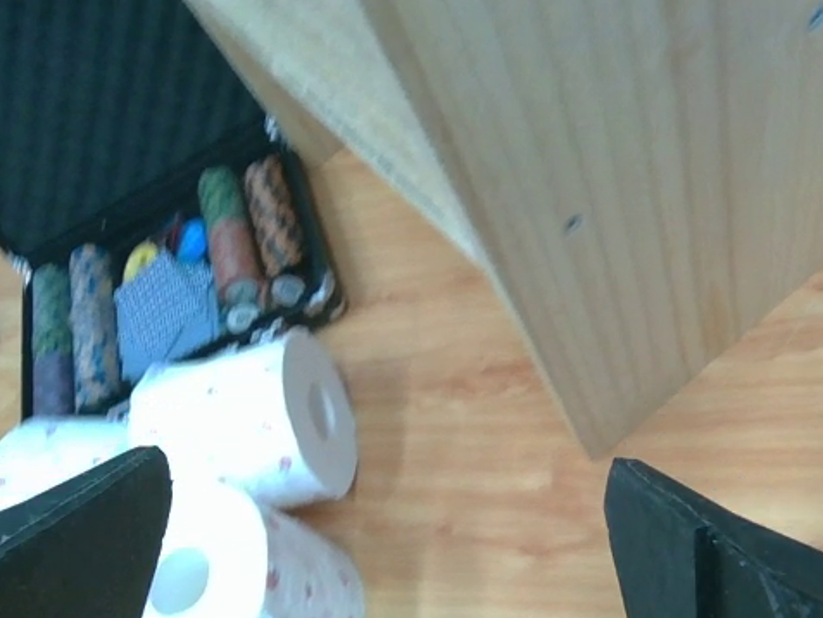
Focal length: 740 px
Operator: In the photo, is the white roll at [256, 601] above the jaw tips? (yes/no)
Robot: No
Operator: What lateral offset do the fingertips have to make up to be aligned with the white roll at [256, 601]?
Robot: Left by 7.4 cm
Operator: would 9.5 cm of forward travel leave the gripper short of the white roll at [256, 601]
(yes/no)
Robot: No
